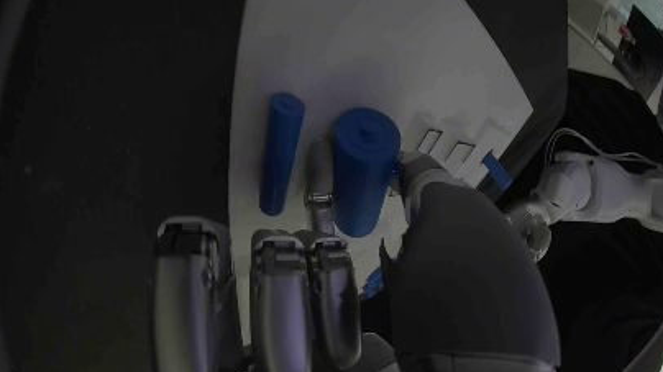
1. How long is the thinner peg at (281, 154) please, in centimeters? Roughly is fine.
5 cm
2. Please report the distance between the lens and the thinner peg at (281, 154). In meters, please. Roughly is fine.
0.09 m
